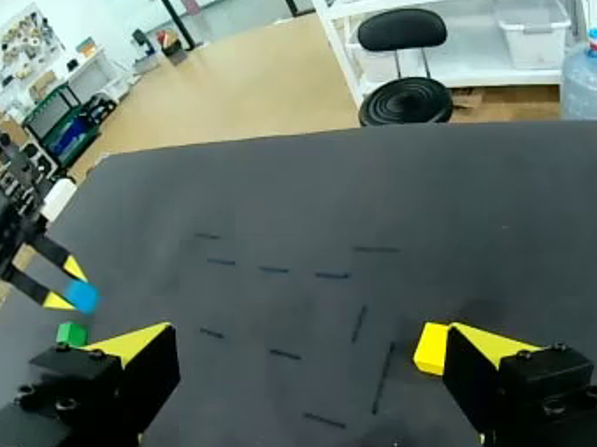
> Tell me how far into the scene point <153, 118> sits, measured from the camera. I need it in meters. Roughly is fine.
3.2 m
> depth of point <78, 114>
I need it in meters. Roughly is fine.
3.7 m
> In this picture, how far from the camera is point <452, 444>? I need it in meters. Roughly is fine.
0.2 m
